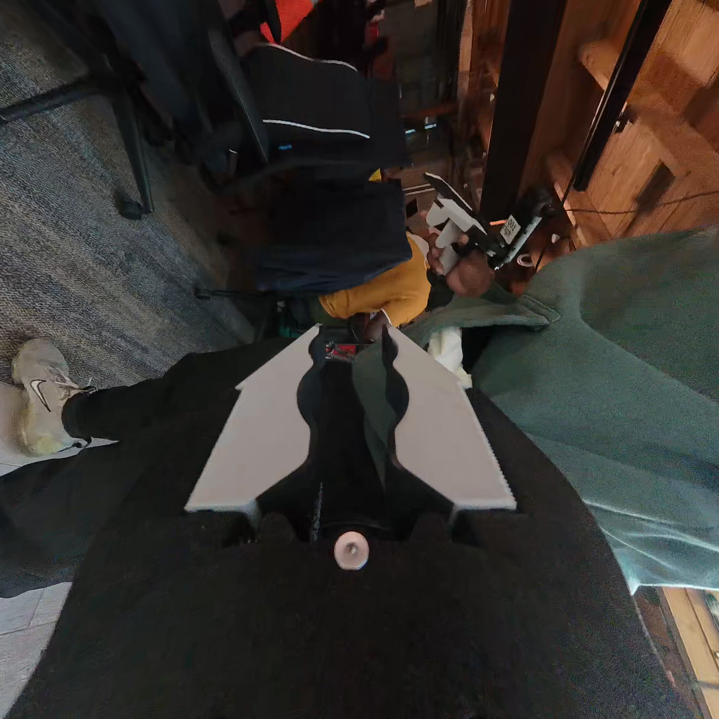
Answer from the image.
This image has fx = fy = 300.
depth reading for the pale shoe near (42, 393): 0.73 m.
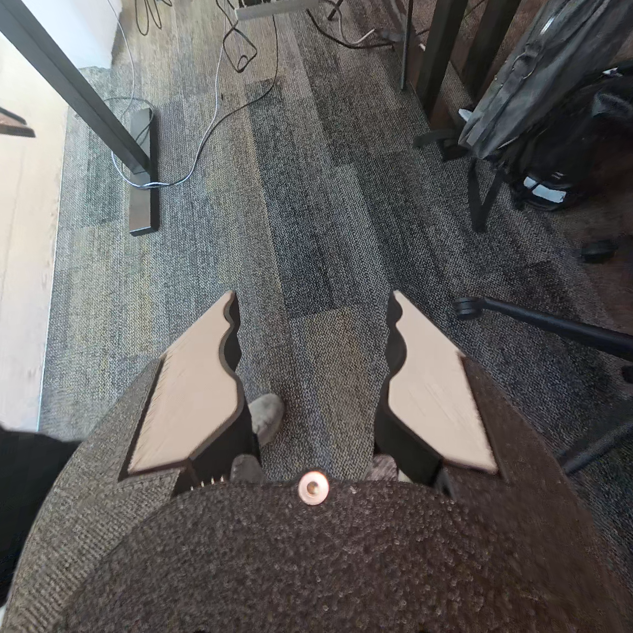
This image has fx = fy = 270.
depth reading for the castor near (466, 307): 0.68 m.
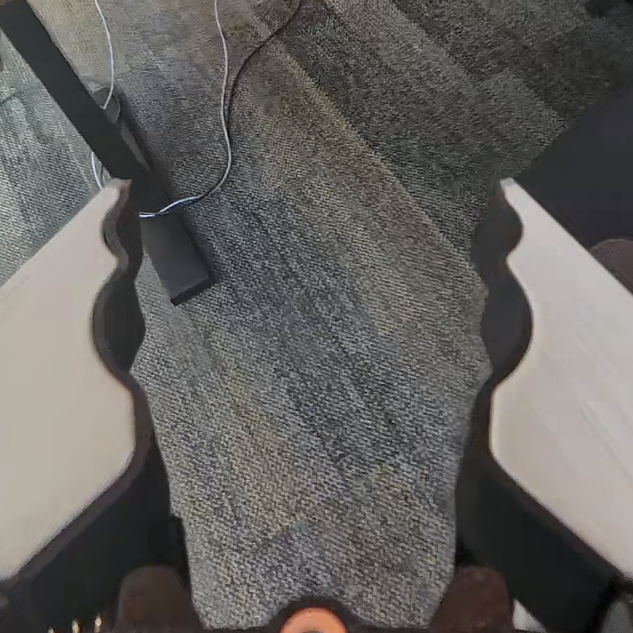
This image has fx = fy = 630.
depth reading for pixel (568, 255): 0.11 m.
